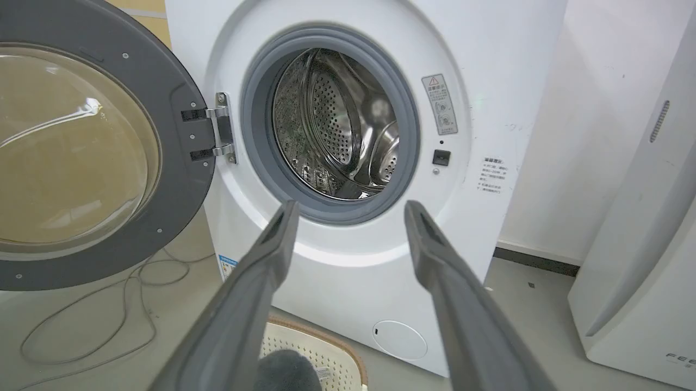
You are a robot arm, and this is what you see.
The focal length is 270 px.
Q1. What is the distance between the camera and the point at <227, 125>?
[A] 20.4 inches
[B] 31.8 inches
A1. A

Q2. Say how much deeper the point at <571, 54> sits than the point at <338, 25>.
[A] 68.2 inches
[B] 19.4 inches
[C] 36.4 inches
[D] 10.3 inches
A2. D

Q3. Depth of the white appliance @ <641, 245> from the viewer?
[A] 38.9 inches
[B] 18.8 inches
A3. B

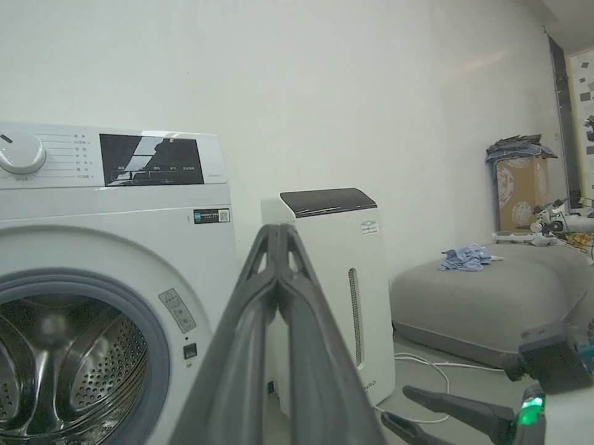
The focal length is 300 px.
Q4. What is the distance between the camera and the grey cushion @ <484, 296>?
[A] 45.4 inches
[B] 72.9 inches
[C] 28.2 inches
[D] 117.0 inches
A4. A

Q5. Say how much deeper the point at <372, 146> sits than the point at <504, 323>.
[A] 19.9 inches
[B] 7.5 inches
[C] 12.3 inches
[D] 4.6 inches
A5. C

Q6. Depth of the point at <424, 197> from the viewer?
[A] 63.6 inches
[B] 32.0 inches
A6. A

